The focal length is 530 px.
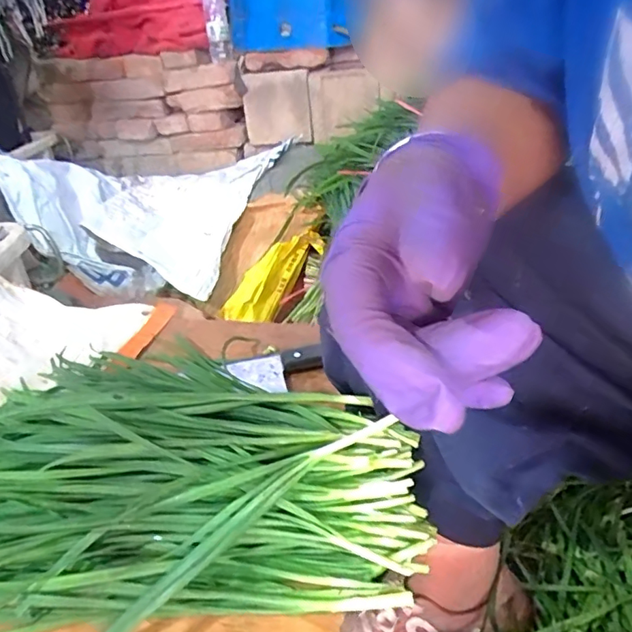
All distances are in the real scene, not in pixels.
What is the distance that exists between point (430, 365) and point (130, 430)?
32.9cm

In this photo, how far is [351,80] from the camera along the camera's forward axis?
1.459m

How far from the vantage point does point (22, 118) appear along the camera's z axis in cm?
155.5

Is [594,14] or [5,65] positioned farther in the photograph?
[5,65]

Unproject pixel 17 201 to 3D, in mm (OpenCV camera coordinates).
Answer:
(-692, -264, 1218)

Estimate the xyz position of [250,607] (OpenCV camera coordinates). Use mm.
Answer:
(-43, 194, 350)

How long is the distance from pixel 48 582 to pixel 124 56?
5.408 feet

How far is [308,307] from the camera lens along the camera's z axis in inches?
33.80

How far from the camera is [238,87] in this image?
1558mm

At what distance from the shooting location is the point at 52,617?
0.357 metres

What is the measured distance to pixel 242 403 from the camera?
0.436 m

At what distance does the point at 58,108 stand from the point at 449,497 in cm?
174.1

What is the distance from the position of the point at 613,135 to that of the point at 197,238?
1.063 meters

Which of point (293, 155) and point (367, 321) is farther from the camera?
point (293, 155)

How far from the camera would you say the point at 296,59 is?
1.457m

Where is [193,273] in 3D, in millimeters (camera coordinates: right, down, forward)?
(-271, -94, 1168)

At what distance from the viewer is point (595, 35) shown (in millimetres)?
240

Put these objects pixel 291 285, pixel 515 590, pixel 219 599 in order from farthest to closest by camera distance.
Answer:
1. pixel 291 285
2. pixel 515 590
3. pixel 219 599

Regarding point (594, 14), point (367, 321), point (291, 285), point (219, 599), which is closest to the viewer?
point (367, 321)

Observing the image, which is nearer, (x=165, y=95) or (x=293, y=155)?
(x=293, y=155)

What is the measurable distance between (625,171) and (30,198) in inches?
51.19

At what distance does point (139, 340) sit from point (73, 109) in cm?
139.1

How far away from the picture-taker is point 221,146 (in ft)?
5.250
